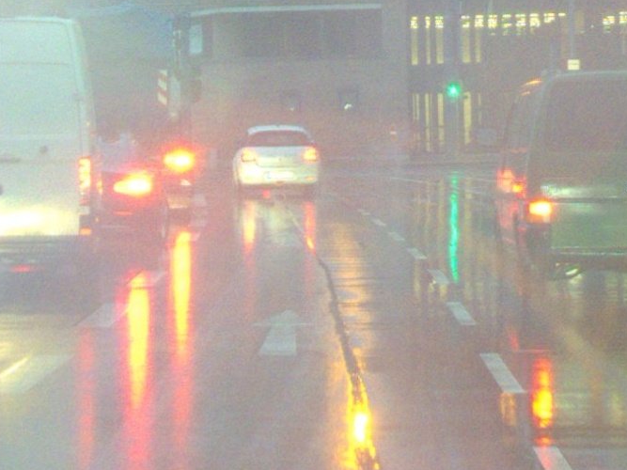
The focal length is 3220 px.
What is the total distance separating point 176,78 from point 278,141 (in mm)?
13190

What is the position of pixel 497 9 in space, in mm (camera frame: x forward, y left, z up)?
(79385, -4548, 5518)

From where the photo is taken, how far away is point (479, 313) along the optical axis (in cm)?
7953

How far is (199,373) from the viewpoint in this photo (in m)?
52.8

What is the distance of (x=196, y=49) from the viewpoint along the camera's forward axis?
2068 inches

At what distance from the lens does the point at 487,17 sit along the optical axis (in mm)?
79551

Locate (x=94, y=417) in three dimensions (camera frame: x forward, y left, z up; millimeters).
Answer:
(29217, 1975, -1642)

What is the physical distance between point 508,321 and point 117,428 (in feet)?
167

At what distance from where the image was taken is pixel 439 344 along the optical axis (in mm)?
79562

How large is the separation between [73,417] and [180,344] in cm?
2358

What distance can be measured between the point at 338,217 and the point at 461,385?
14.6m

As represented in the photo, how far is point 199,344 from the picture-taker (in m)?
52.8

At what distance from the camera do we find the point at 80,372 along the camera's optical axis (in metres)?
29.2

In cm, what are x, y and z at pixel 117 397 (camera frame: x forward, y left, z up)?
(2925, 177, -146)

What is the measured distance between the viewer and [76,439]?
29284mm

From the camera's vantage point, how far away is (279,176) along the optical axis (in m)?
65.9
